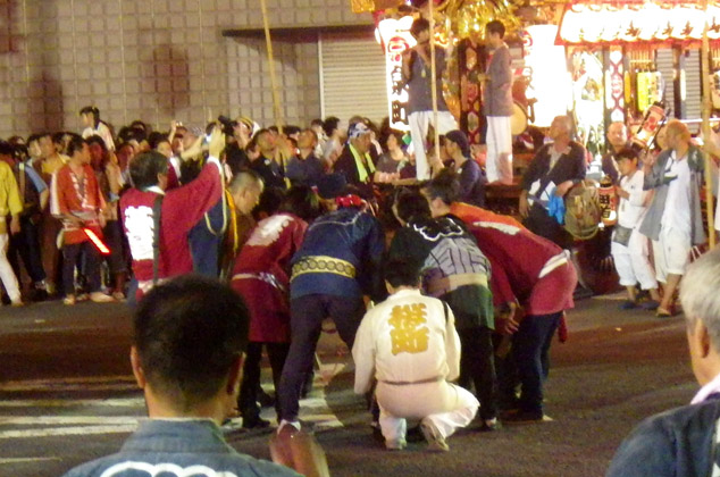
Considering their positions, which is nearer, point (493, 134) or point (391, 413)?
point (391, 413)

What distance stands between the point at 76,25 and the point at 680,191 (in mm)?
16334

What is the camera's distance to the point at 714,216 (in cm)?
1867

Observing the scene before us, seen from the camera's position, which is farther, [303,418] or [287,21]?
[287,21]

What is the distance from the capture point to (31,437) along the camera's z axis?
13.1 metres

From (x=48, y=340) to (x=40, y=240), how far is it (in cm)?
490

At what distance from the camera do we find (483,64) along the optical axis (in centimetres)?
2471

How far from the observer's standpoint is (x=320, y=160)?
22.5 meters

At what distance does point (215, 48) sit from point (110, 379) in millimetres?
16977

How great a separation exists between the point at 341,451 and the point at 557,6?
1701 centimetres

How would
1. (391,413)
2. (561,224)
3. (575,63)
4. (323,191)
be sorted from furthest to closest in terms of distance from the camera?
1. (575,63)
2. (561,224)
3. (323,191)
4. (391,413)

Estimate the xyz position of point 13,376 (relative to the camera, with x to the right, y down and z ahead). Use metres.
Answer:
(-2.90, 1.16, 16.69)

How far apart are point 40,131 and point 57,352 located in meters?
15.3

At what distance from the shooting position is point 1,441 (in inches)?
514

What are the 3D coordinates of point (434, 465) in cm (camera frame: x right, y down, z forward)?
(43, 130, 1141)

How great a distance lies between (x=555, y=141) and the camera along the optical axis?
20408mm

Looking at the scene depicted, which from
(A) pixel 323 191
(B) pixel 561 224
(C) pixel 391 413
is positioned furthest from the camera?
(B) pixel 561 224

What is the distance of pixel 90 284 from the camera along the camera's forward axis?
76.7ft

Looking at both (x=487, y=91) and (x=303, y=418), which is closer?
(x=303, y=418)

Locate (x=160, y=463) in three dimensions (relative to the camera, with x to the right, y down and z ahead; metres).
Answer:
(-0.40, 0.46, 4.05)

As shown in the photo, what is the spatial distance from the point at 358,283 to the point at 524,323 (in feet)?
3.89

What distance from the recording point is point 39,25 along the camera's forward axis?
32811 mm

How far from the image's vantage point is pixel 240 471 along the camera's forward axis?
406 centimetres
